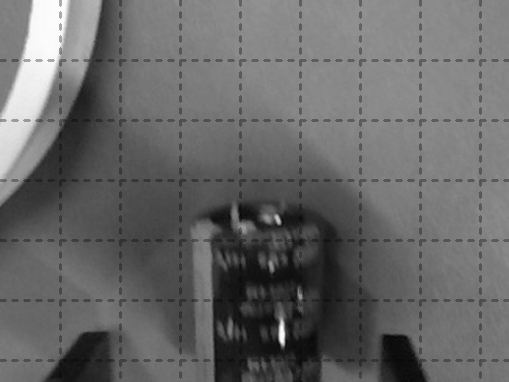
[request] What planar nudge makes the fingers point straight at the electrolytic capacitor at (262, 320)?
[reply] 6 mm right, 29 mm up
